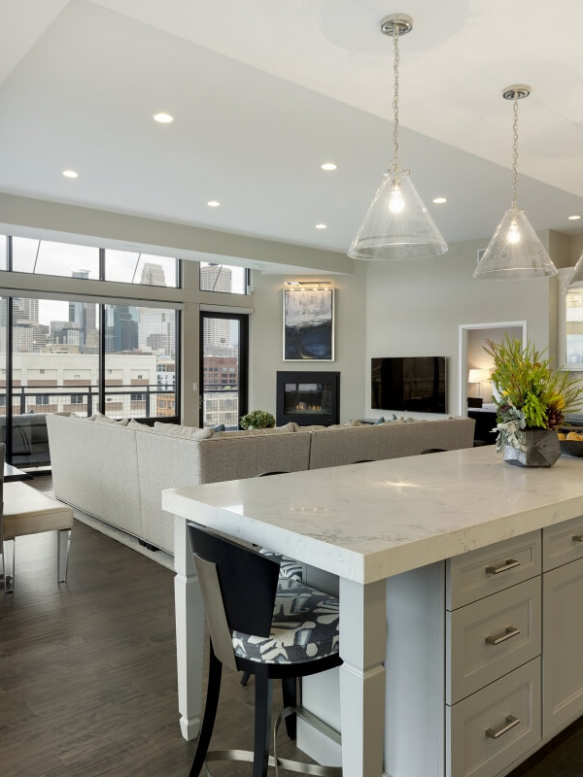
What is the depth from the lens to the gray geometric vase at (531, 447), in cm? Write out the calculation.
Edge pixels: (503, 448), (560, 448)
True span across the view ≈ 24.3 cm
Apparent span = 560 − 503 = 57 px
Focal length ≈ 610 px
Depth = focal length × true span / apparent span = 610 × 24.3 / 57 = 260.1 cm
